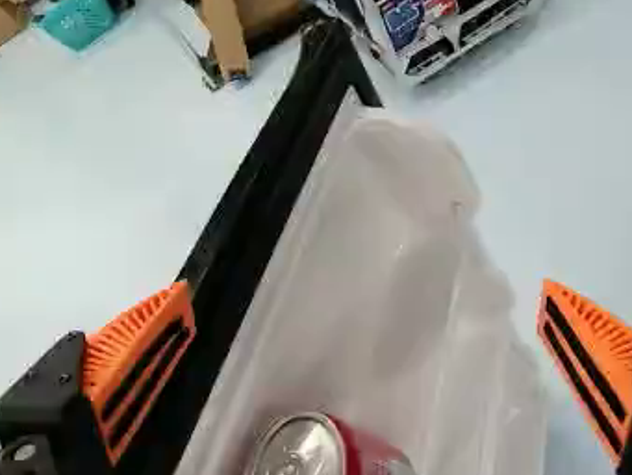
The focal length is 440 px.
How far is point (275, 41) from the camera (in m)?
2.247
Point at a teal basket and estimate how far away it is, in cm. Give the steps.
Position in the image: (76, 19)
Opposite edges: (55, 36), (106, 0)
Size in the image = sqrt((106 - 55)**2 + (36 - 0)**2) = 62 px
Real size ~ 49.4 cm
Depth = focal length * real size / size in the image = 440 * 49.4 / 62 = 350.6 cm
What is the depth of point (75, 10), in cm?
348.3
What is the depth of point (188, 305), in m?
0.181
